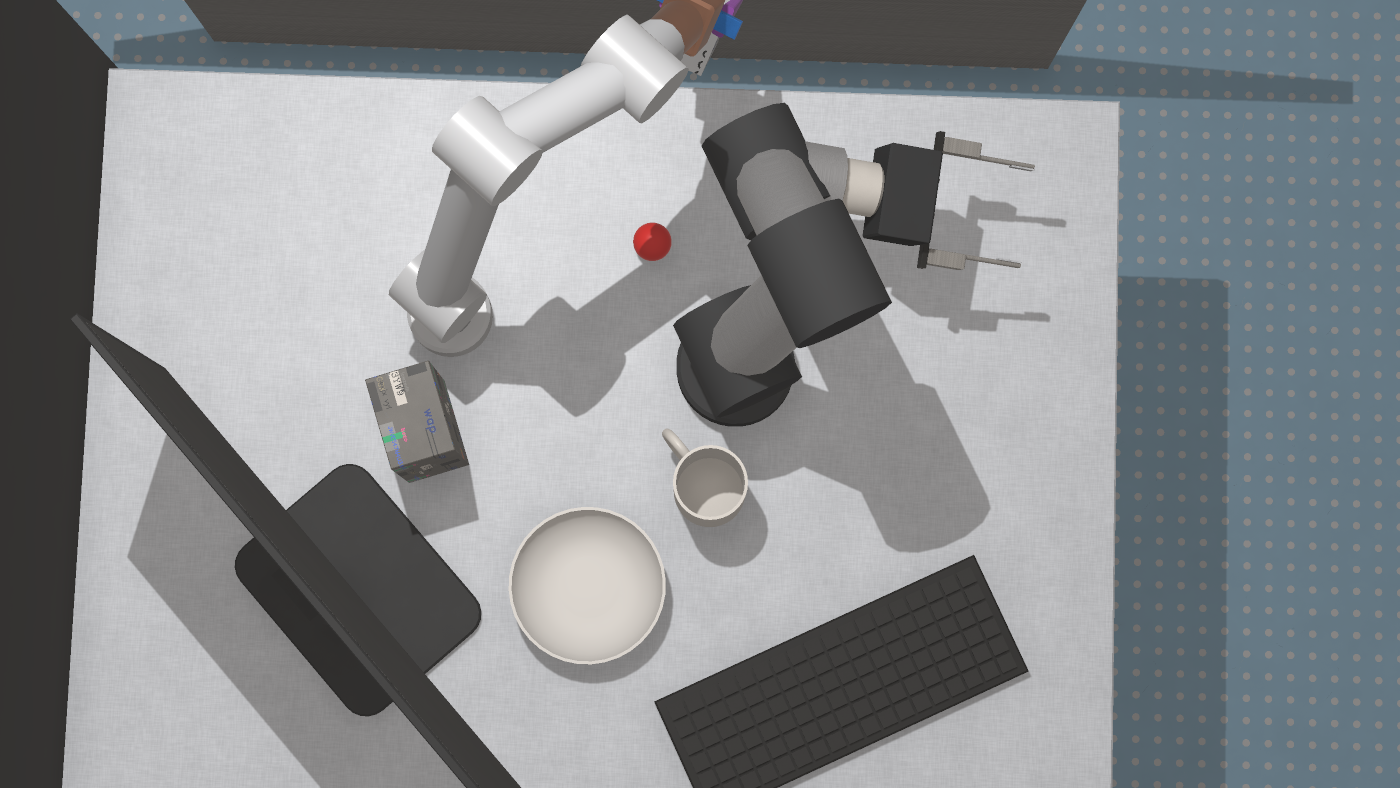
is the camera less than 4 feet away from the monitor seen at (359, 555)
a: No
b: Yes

a

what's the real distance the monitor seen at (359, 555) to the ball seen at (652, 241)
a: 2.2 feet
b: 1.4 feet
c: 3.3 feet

b

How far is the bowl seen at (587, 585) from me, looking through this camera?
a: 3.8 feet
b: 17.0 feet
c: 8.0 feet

c

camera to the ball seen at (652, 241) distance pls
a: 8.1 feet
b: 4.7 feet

a

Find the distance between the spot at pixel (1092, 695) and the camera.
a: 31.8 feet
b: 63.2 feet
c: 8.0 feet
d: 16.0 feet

c

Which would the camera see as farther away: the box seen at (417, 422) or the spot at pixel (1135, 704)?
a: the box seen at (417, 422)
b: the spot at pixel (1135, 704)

b

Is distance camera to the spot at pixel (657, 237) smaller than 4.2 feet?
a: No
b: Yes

a

